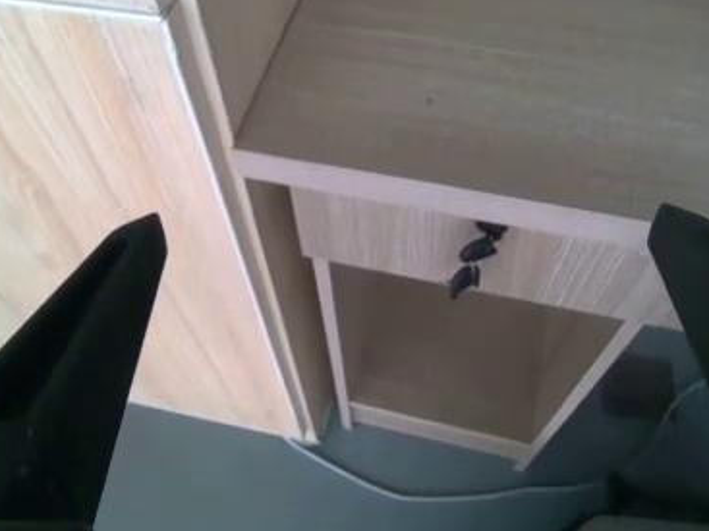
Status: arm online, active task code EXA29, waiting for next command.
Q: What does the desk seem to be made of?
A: Wood or wood-look board
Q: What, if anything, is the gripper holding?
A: Nothing
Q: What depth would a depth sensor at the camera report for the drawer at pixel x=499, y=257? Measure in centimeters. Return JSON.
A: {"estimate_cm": 45.0}
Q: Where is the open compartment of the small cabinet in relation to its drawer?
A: The open compartment is directly under the drawer.
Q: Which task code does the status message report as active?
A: The active task code is EXA29.
